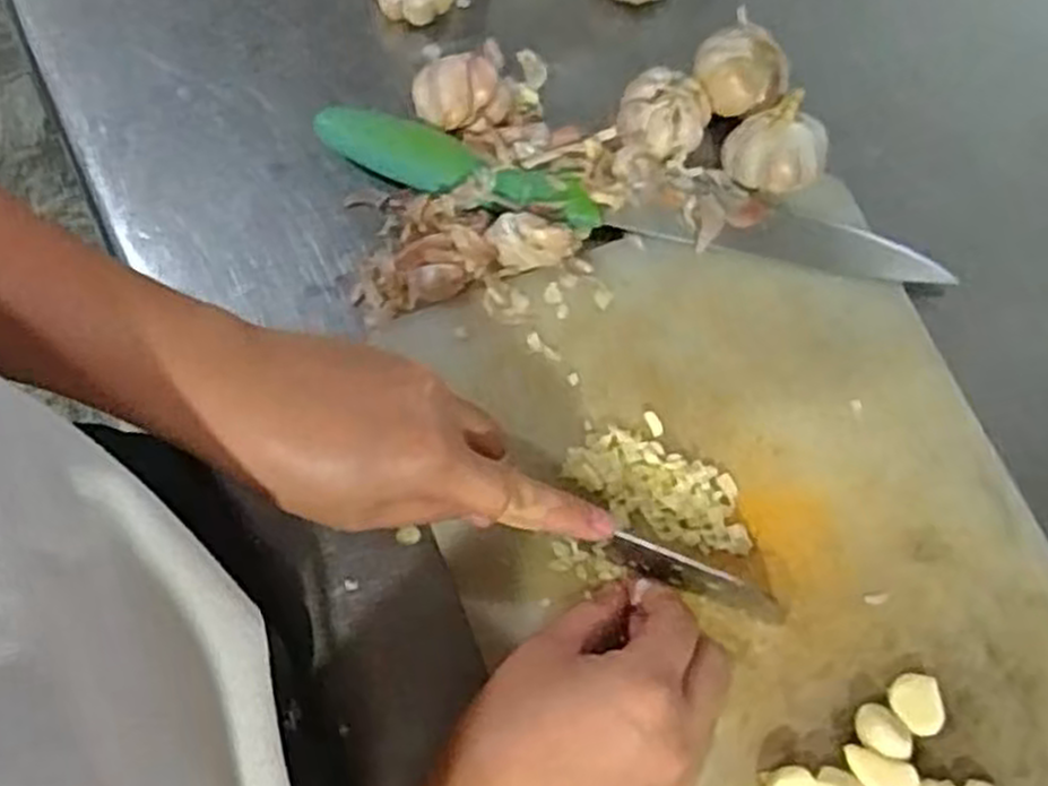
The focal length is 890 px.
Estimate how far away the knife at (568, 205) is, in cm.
42.1
